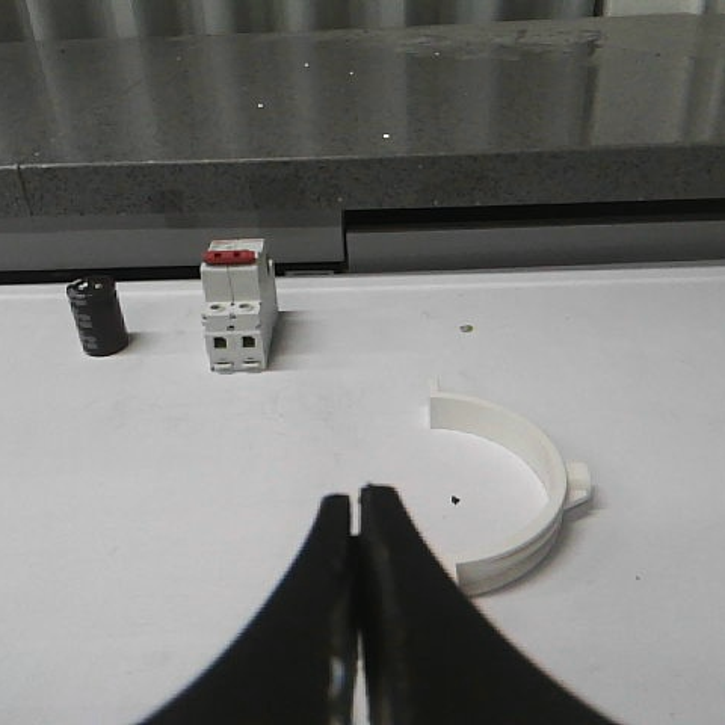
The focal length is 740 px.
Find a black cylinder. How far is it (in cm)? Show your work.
Location: (94, 302)
Edge pixels: (87, 276), (110, 354)
Size in pixels = sqrt((110 - 87)^2 + (354 - 276)^2) = 81 px
Physical size: about 5.3 cm
Depth = focal length * physical size / size in pixels = 740 * 5.3 / 81 = 48.4 cm
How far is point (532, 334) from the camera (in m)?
0.496
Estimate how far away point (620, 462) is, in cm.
38.4
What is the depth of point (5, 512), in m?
0.371
